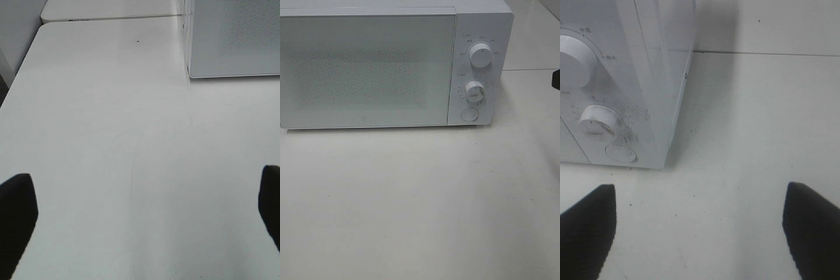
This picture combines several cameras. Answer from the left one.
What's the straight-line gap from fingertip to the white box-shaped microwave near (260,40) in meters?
0.422 metres
